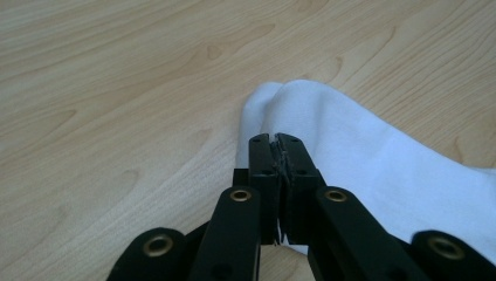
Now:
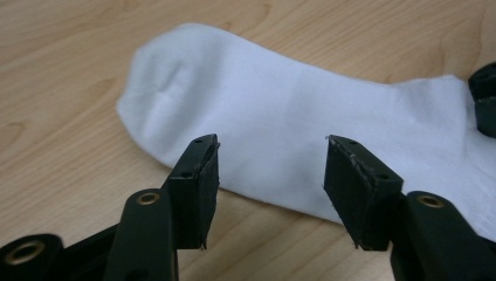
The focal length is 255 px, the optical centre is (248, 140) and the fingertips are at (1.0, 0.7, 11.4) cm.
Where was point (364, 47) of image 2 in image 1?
[431, 107]
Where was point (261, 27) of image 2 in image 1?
[336, 81]
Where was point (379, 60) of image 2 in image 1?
[446, 121]
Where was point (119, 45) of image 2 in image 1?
[210, 94]
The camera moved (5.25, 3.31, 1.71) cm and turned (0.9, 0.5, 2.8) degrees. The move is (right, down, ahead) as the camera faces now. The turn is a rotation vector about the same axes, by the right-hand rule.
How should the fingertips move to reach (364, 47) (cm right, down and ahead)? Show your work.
Match in image 1: (431, 107)
Lens distortion: small
With the camera's turn undone = (431, 107) rotated by (-0.9, -0.5, -2.8) degrees = (426, 102)
Disparity in x = 426 - 364 = 62 px
Pixels from centre = 426 - 248 = 178 px
Depth = (focal length × move right - pixels from centre × move ahead) / disparity = (255 × 5.25 - 178 × 1.71) / 62 = (1338.75 - 304.38) / 62 = 1034.37 / 62 = 16.7 cm
Right of the camera = (x - centre x) × depth / focal length = (364 - 248) × 16.7 / 255 = 7.6 cm
Down from the camera = (y - centre y) × depth / focal length = (47 - 140) × 16.7 / 255 = -6.1 cm
From the fingertips = (right, down, depth) - fingertips = (7.6, -6.1, 16.7) - (1.0, 0.7, 11.4) = (6.6, -6.8, 5.3) cm
Between the fingers? no
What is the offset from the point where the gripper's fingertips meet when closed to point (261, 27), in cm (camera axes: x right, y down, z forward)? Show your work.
Match in image 1: (336, 81)
Lens distortion: small
With the camera's turn undone = (336, 81) rotated by (-0.9, -0.5, -2.8) degrees = (330, 81)
Disparity in x = 330 - 261 = 69 px
Pixels from centre = 330 - 248 = 82 px
Depth = (focal length × move right - pixels from centre × move ahead) / disparity = (255 × 5.25 - 82 × 1.71) / 69 = (1338.75 - 140.22) / 69 = 1198.53 / 69 = 17.4 cm
Right of the camera = (x - centre x) × depth / focal length = (261 - 248) × 17.4 / 255 = 0.9 cm
Down from the camera = (y - centre y) × depth / focal length = (27 - 140) × 17.4 / 255 = -7.7 cm
From the fingertips = (right, down, depth) - fingertips = (0.9, -7.7, 17.4) - (1.0, 0.7, 11.4) = (-0.1, -8.4, 6.0) cm
Between the fingers? no
